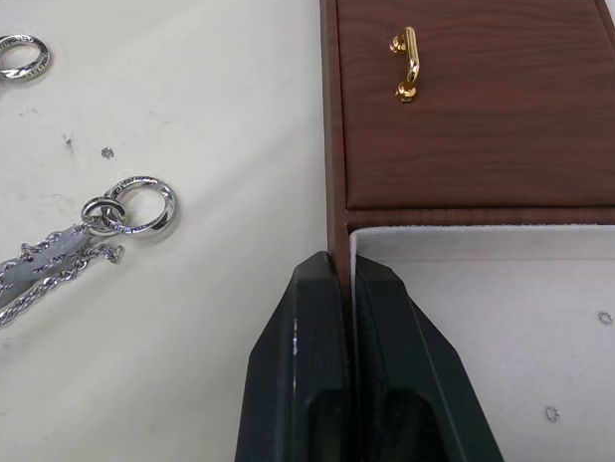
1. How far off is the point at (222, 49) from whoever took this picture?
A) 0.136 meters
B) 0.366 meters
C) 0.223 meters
A
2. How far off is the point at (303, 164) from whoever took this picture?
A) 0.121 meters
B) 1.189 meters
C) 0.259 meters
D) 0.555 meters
A
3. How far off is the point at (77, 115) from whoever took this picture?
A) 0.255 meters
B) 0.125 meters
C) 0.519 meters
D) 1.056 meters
B
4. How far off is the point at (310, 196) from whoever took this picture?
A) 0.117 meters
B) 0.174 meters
A
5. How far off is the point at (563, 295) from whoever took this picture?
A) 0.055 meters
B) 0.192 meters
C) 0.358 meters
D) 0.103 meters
D
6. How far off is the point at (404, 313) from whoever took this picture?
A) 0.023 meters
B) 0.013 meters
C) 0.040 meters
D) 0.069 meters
D
